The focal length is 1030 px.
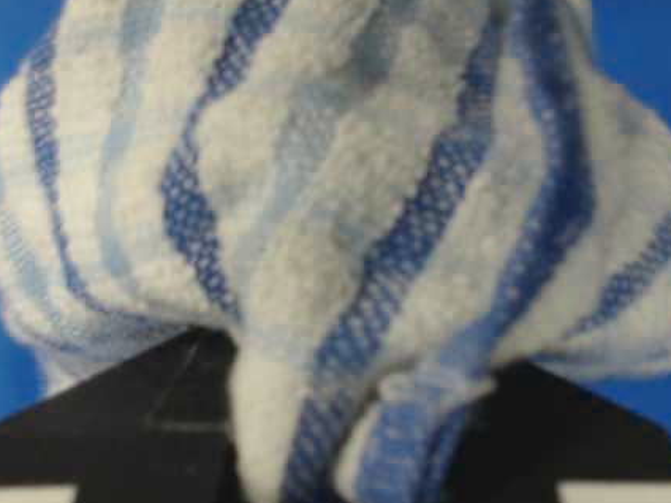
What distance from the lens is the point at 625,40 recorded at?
0.346m

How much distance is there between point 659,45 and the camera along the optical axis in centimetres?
34.7

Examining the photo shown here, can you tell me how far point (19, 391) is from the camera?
11.63 inches

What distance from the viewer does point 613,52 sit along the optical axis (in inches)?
13.51

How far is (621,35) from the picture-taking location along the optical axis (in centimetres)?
34.7

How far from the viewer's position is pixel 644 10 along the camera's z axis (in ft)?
1.156

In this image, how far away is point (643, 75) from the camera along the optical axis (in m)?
0.341
